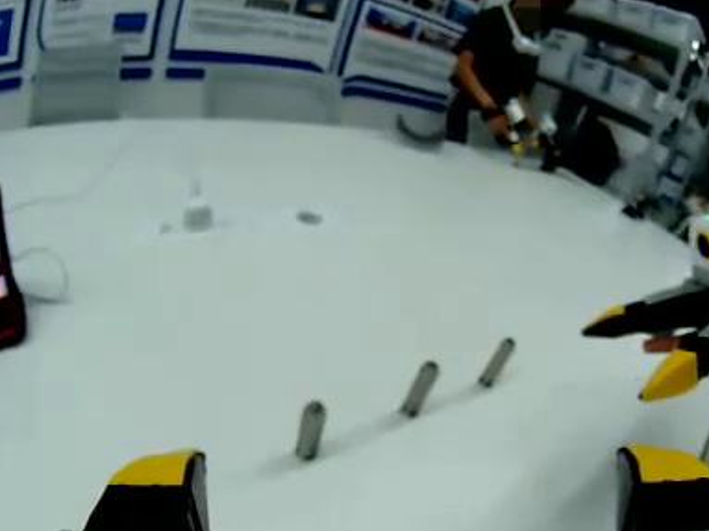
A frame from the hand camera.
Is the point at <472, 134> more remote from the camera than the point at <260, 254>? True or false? true
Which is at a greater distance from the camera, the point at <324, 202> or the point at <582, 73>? point at <582, 73>
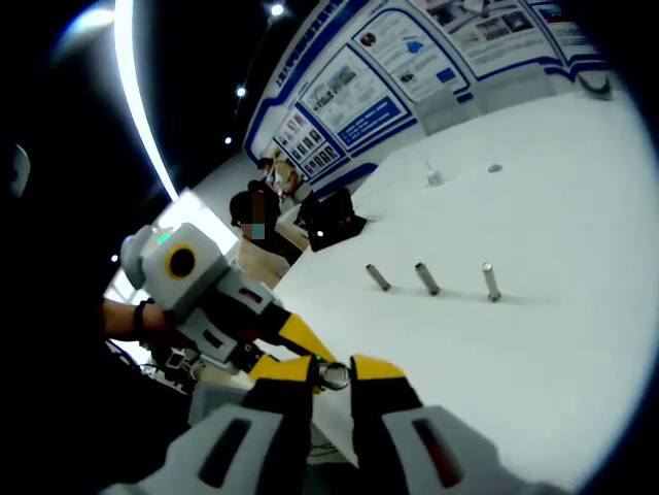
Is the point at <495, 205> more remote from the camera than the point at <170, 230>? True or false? true
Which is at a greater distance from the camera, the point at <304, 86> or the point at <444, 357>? point at <304, 86>
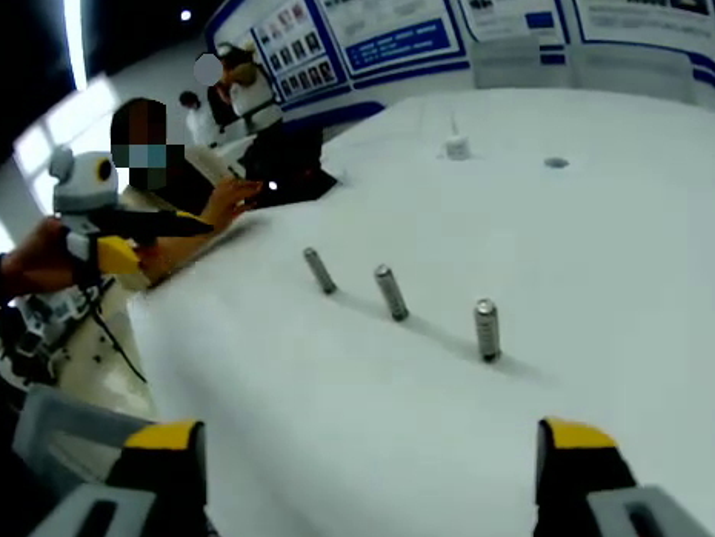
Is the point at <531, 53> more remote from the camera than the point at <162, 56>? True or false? false
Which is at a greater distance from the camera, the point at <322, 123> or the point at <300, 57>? point at <322, 123>
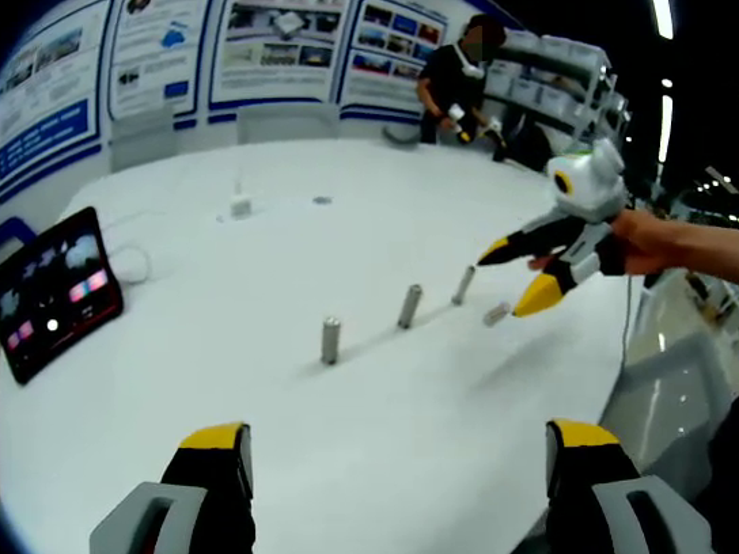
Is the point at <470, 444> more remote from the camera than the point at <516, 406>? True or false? false
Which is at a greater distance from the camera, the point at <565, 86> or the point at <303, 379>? point at <565, 86>
